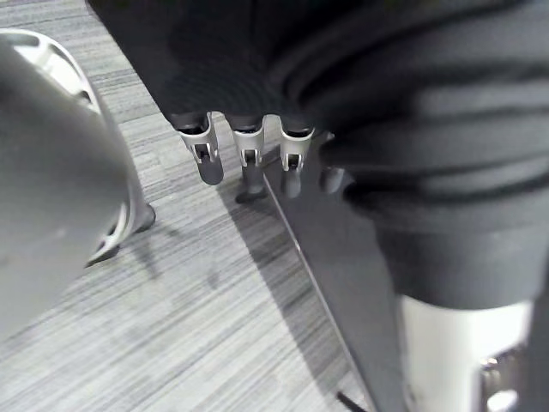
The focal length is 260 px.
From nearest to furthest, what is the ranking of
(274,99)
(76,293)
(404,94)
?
(404,94), (274,99), (76,293)

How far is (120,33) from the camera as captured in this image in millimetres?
69

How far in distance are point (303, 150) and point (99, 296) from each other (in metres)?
0.551

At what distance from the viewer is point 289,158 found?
174 mm

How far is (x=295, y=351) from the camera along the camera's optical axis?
704 millimetres

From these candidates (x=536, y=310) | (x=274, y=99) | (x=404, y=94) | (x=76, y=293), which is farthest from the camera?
(x=76, y=293)

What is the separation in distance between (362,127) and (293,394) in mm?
793

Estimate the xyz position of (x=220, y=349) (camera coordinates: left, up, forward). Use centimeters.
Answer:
(14.2, -31.1, 61.2)

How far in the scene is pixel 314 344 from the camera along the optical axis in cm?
73.5

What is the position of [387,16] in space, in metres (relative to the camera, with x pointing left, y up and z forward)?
(-0.021, 0.040, 0.053)

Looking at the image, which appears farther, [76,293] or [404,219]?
[76,293]

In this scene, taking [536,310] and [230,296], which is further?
[230,296]

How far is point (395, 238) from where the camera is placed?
0.292 feet

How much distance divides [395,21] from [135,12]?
0.201 feet

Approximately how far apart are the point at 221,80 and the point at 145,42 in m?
0.021

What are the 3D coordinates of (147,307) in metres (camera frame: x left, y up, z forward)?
(0.280, -0.193, 0.554)

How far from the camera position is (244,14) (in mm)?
62

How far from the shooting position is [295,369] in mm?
701

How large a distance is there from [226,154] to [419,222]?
24.92 inches

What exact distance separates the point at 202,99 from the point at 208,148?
60 millimetres

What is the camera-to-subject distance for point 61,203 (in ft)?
0.535

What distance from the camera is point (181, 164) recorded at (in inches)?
23.97

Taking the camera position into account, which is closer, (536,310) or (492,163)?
(492,163)
